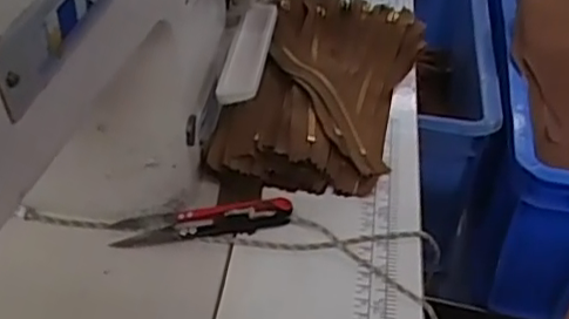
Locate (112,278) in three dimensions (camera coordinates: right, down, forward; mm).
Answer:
(-96, 66, 396)

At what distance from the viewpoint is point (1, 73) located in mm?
202

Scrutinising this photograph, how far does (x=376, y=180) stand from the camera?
46.4cm

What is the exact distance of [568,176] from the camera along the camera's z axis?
1.926ft

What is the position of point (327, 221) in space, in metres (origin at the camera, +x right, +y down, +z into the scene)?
(0.026, 0.037, 0.431)

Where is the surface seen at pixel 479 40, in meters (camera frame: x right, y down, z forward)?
(0.205, -0.125, 0.752)

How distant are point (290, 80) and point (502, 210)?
0.975 ft

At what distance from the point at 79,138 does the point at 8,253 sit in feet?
0.256

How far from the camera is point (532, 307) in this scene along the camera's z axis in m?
0.692

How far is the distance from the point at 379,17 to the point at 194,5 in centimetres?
22.5

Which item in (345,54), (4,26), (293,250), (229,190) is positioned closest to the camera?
(4,26)

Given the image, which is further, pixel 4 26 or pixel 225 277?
pixel 225 277

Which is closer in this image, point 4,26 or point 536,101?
point 4,26

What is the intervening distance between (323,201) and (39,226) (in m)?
0.172

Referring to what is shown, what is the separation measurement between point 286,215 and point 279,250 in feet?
0.079

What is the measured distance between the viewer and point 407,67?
0.573 metres

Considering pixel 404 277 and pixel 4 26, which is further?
pixel 404 277

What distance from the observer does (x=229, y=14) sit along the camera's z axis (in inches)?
19.91

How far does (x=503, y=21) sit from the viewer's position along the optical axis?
803mm

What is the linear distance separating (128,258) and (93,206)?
0.039m

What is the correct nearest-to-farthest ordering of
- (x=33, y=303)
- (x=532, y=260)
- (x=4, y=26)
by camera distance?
(x=4, y=26), (x=33, y=303), (x=532, y=260)

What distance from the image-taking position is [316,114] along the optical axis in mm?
475

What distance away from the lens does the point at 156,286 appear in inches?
15.56
